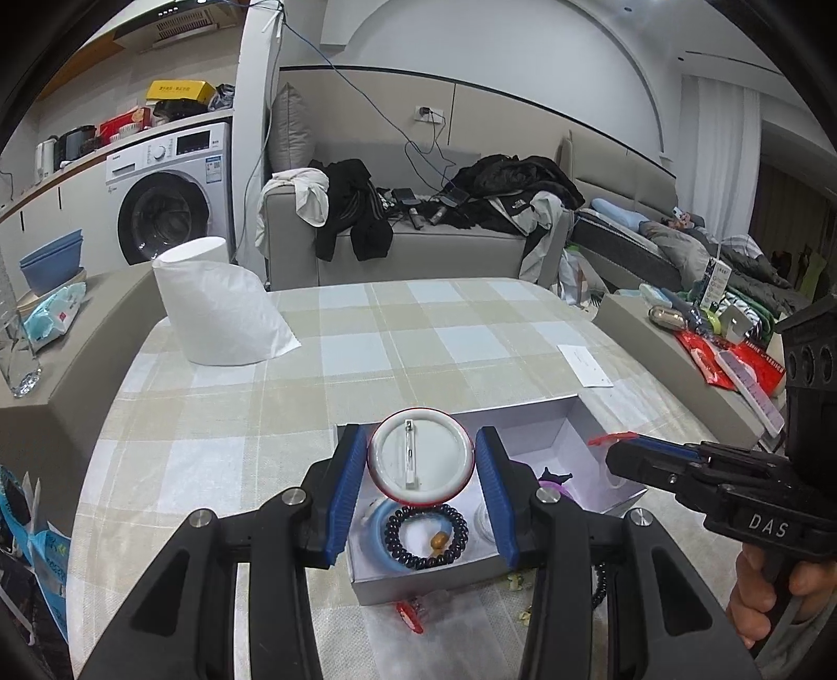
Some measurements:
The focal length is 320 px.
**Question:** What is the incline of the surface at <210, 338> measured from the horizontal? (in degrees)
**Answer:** 82

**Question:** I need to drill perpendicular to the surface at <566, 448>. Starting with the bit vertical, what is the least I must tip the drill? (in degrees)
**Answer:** 87

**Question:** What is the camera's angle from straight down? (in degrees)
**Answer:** 58

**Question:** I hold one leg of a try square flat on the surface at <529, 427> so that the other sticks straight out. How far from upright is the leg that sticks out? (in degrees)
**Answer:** 88

